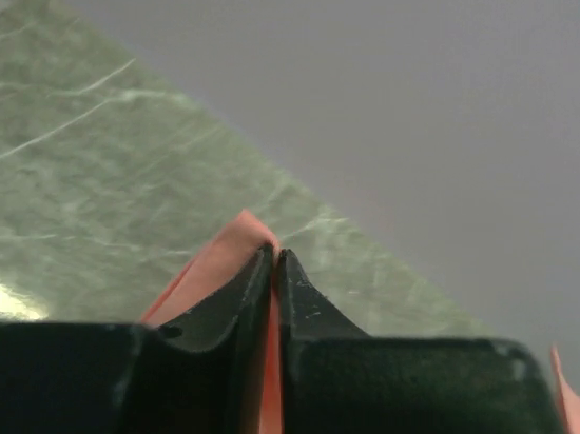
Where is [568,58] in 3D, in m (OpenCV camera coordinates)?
(0.209, -0.119, 0.302)

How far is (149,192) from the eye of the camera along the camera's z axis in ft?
1.435

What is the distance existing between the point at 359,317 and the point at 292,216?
16.7 cm

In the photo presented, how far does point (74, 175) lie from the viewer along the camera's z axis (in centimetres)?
39.9

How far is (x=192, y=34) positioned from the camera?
416 mm

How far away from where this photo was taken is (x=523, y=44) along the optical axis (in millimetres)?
307

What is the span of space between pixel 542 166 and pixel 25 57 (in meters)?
0.515

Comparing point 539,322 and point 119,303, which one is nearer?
point 119,303

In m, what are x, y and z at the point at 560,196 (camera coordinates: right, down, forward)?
(0.277, -0.021, 0.417)

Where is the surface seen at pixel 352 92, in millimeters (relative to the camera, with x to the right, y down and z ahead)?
(62, -123, 404)

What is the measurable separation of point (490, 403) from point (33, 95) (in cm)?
46.8

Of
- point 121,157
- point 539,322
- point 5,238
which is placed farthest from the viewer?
point 539,322

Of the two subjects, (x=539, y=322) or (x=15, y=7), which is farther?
(x=539, y=322)

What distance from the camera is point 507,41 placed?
30.9 centimetres

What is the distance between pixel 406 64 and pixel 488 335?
0.554 metres

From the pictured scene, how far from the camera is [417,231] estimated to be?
1.843 ft

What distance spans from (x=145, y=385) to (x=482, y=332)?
30.90 inches

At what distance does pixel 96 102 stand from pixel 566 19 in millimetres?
421

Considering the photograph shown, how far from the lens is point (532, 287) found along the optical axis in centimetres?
57.5

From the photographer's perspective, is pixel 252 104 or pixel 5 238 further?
pixel 252 104

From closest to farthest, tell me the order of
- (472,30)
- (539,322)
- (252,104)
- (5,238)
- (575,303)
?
(472,30) < (5,238) < (252,104) < (575,303) < (539,322)

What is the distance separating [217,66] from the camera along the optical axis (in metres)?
0.440

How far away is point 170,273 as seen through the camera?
431mm
